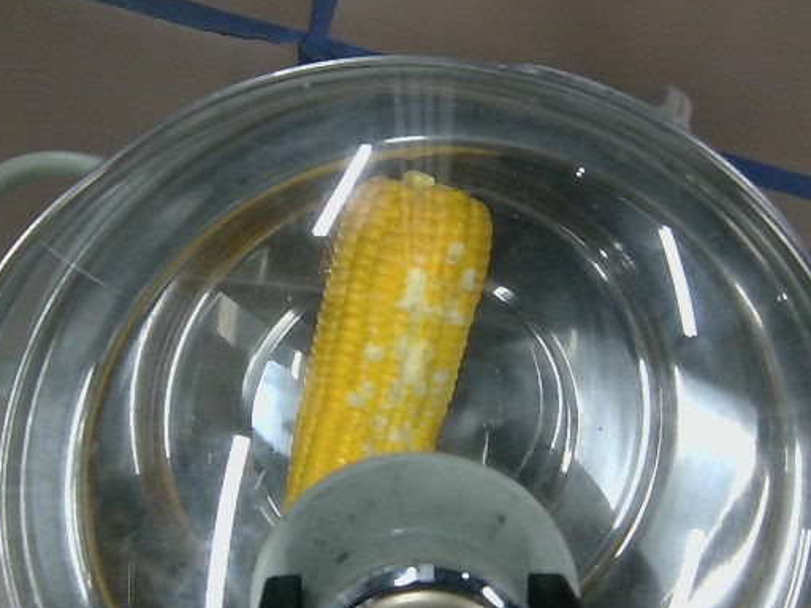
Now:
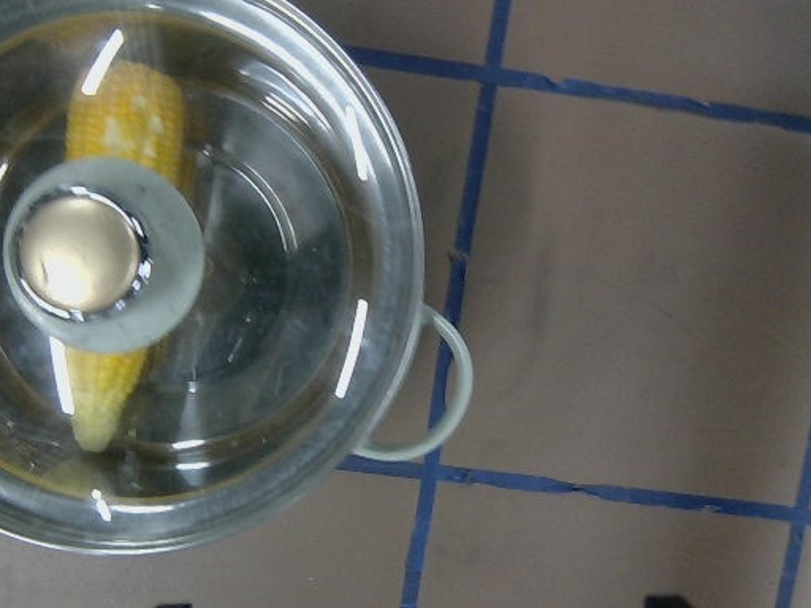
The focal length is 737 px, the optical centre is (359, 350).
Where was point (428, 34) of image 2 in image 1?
[773, 133]
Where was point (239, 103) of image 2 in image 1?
[568, 243]
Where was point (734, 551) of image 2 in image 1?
out of view
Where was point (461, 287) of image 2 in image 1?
hidden
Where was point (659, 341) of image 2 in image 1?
out of view
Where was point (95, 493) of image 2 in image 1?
out of view
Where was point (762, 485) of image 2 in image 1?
out of view
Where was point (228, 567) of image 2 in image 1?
out of view
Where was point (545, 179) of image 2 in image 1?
out of view
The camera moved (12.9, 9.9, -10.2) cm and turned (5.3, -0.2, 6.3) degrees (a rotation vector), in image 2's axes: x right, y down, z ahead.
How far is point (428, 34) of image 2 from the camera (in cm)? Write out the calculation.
Match in image 1: (773, 133)
Lens distortion: small
With the camera's turn undone = (773, 133) rotated by (-5.3, 0.2, -6.3) degrees = (744, 162)
Shift in x = 744 - 428 = 316 px
Pixels from centre = 744 - 359 = 385 px
Depth = (focal length * move right - pixels from centre * move ahead) / shift = (737 * 12.9 - 385 * (-10.2)) / 316 = (9507.3 - (-3927)) / 316 = 13434.3 / 316 = 42.5 cm
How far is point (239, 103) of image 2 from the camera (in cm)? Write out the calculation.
Match in image 1: (568, 243)
Lens distortion: small
With the camera's turn undone = (568, 243) rotated by (-5.3, 0.2, -6.3) degrees = (559, 290)
Shift in x = 559 - 239 = 320 px
Pixels from centre = 559 - 359 = 200 px
Depth = (focal length * move right - pixels from centre * move ahead) / shift = (737 * 12.9 - 200 * (-10.2)) / 320 = (9507.3 - (-2040)) / 320 = 11547.3 / 320 = 36.1 cm
